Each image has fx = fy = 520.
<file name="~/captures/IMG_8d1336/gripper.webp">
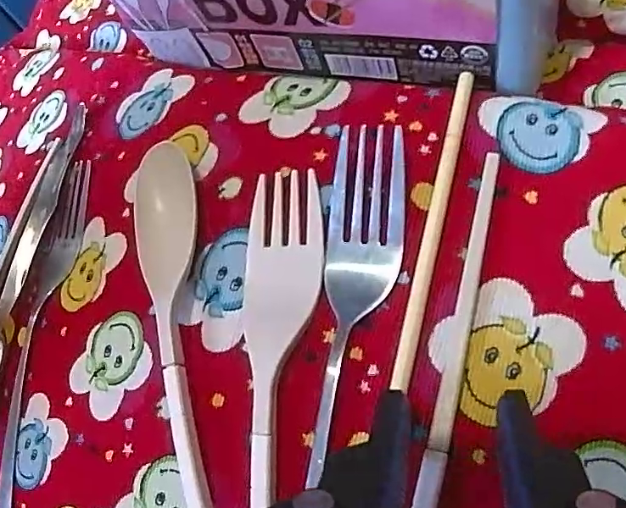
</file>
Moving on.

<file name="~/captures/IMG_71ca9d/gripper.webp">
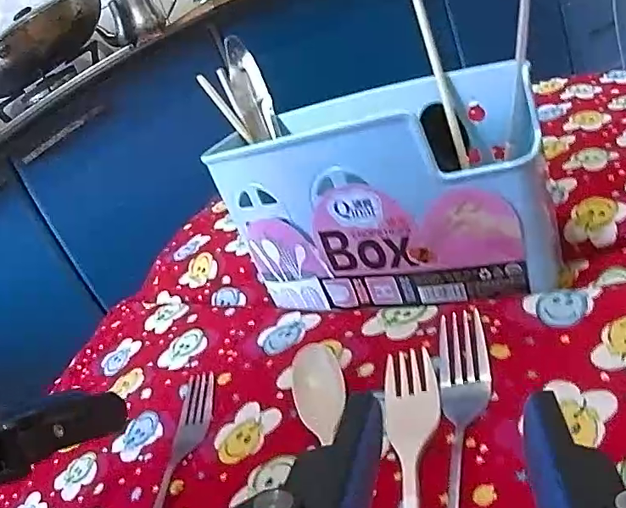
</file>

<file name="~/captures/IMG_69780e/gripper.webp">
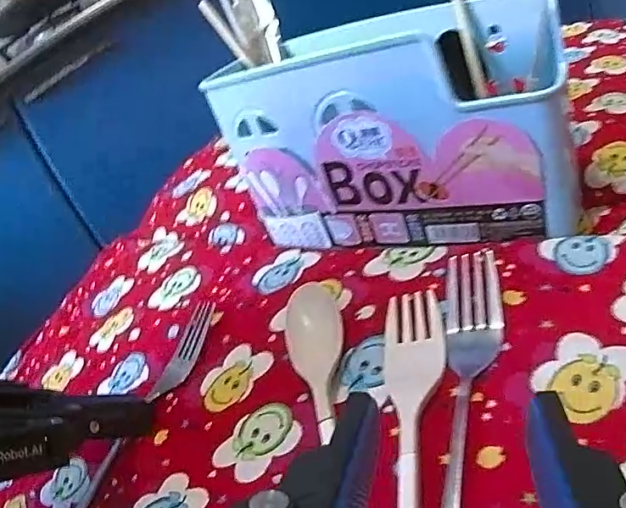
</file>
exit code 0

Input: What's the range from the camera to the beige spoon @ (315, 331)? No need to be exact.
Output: Approximately 23 centimetres.
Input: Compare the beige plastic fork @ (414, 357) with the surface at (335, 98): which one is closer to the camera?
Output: The beige plastic fork @ (414, 357).
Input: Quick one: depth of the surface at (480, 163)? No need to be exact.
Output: Approximately 22 centimetres.
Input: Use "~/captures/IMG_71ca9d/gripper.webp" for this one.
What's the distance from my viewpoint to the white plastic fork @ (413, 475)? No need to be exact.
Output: Approximately 19 centimetres.
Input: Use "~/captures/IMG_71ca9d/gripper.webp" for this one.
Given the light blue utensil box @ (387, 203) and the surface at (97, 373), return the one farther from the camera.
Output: The surface at (97, 373).
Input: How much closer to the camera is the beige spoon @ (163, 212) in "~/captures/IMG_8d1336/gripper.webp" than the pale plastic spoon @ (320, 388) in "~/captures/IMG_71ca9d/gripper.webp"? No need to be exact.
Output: 7 centimetres.
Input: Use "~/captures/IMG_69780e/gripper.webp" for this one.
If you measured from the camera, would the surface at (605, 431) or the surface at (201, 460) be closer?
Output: The surface at (605, 431).
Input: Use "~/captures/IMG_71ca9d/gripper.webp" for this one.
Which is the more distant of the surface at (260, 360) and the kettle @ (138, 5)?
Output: The kettle @ (138, 5).
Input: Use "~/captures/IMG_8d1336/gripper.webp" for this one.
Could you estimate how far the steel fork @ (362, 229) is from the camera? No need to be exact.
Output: Approximately 15 centimetres.
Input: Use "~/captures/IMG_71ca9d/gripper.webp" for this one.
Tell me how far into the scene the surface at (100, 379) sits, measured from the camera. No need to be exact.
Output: Approximately 38 centimetres.
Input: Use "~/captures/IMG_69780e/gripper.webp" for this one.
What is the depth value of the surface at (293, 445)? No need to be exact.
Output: Approximately 20 centimetres.
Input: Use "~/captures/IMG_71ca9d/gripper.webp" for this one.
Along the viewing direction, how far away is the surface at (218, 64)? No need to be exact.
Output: Approximately 80 centimetres.
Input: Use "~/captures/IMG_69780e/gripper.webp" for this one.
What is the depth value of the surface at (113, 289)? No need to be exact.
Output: Approximately 38 centimetres.
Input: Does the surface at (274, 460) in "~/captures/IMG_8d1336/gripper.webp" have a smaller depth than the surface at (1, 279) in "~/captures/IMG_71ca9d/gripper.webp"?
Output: Yep.
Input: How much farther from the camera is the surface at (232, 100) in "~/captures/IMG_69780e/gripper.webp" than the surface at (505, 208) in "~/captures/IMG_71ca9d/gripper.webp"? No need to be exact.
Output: 4 centimetres.
